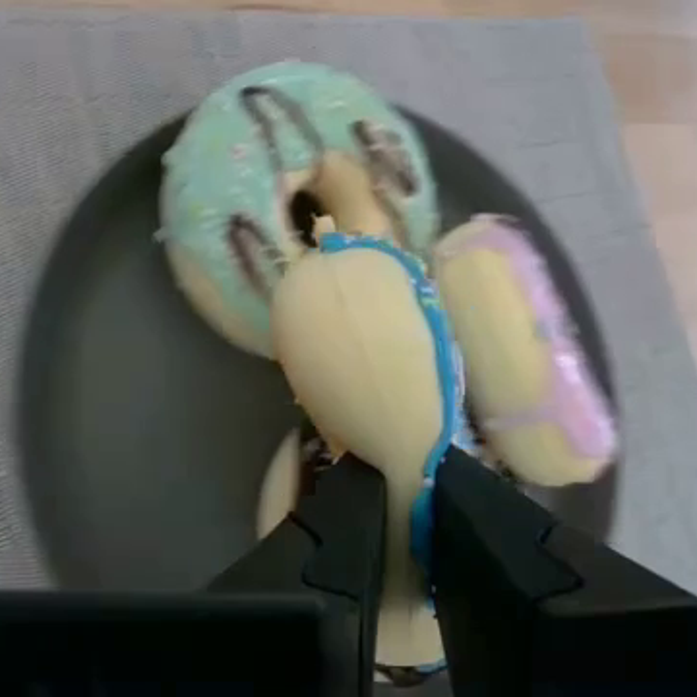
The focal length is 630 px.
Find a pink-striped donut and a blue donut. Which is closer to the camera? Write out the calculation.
Pink-striped donut: pixel (529, 368), depth ≈ 15.4 cm
Blue donut: pixel (374, 359), depth ≈ 9.4 cm
Comparison: 9.4 < 15.4
Closer to the camera: blue donut
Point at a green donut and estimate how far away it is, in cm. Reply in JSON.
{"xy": [279, 163], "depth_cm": 16.1}
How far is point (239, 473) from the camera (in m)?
0.18
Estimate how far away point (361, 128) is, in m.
0.17
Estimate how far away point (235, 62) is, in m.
0.21
